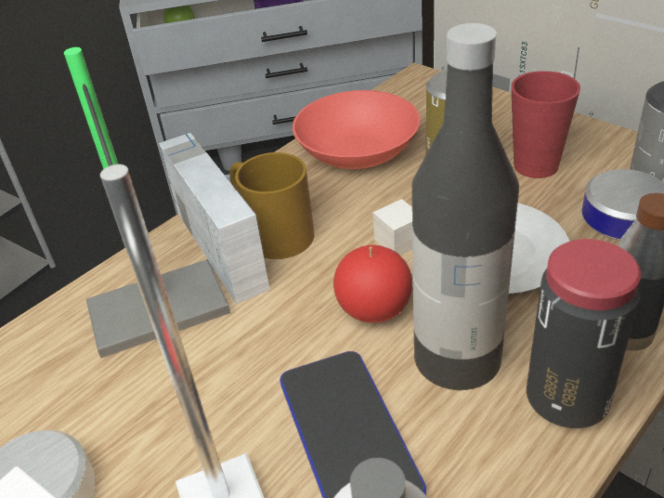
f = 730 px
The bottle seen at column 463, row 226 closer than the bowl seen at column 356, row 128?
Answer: yes
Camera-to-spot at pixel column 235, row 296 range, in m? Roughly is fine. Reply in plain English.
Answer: The depth of the spot at pixel column 235, row 296 is 0.71 metres.
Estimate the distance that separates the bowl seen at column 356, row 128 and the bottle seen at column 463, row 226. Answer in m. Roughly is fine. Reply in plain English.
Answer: The straight-line distance between the bowl seen at column 356, row 128 and the bottle seen at column 463, row 226 is 0.46 metres.
